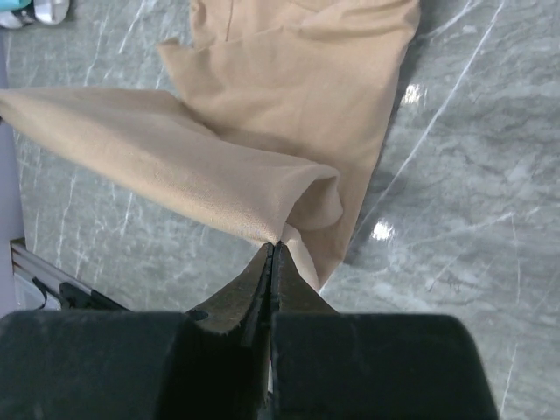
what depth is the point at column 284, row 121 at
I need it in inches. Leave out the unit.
12.2
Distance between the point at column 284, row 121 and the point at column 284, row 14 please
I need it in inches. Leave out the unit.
3.6
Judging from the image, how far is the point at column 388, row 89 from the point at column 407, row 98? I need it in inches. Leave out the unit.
0.8
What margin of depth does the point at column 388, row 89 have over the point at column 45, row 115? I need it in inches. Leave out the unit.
2.5
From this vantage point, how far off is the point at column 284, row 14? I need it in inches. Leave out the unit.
11.8
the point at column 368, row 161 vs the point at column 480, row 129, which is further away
point at column 368, row 161
